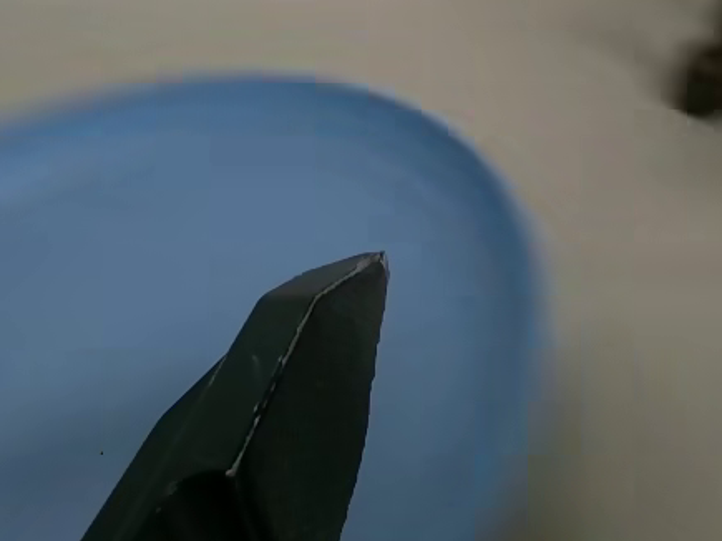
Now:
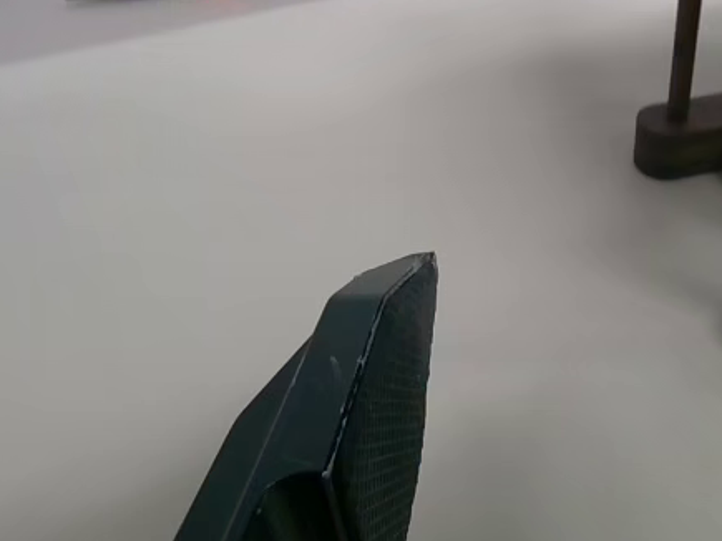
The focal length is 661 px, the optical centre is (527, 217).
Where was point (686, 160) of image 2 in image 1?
out of view
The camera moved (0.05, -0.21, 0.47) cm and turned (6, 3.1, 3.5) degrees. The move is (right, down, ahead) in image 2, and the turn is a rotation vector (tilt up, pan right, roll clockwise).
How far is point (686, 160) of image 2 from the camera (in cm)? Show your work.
In image 1: out of view, so can't triangulate
Estimated depth ~ 23.7 cm
